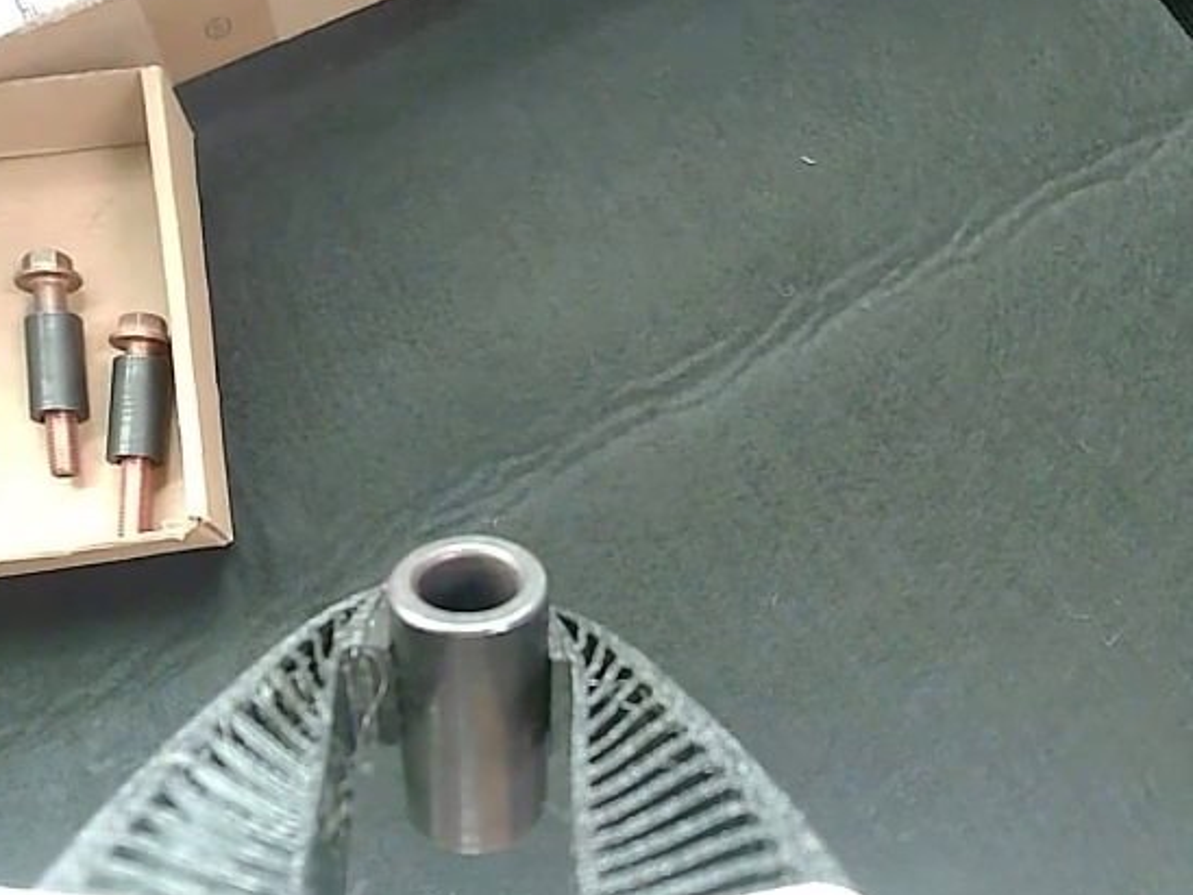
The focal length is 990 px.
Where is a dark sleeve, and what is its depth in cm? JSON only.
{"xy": [469, 695], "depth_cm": 11.6}
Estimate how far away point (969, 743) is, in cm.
31.2
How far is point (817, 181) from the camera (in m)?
0.360
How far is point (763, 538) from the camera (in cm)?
32.7
